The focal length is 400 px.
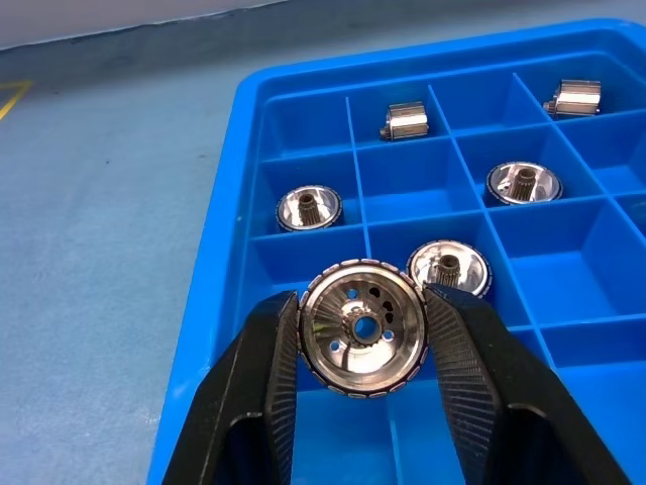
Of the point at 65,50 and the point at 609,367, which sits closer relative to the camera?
the point at 609,367

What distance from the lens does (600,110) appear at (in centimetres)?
22.7

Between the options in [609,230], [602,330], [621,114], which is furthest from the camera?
[621,114]

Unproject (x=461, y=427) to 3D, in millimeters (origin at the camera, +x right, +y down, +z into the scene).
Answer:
(27, 36, 78)

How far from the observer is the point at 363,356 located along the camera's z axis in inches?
4.41

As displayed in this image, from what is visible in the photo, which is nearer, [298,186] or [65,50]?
[298,186]

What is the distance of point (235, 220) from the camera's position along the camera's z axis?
16.4 cm

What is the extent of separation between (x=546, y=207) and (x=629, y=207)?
0.124 ft

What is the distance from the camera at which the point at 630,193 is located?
16.8cm

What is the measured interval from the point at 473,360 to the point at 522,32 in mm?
231

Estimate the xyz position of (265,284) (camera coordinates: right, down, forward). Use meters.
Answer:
(-0.028, 0.018, 0.185)

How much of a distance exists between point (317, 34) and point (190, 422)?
0.418 meters

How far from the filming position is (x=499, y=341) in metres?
0.073

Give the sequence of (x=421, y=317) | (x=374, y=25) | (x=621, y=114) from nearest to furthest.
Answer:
(x=421, y=317), (x=621, y=114), (x=374, y=25)

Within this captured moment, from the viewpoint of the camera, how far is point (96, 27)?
48.5 cm

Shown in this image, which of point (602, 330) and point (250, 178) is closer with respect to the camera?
point (602, 330)

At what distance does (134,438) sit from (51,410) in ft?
0.156

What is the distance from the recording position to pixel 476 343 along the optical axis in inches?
2.85

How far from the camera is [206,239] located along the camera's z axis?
15.8 cm

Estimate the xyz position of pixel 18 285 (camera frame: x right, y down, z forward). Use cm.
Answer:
(-18.8, 2.4, 23.7)

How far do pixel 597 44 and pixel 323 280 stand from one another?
22.8cm

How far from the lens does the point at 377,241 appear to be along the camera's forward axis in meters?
0.178

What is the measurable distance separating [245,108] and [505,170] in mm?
141
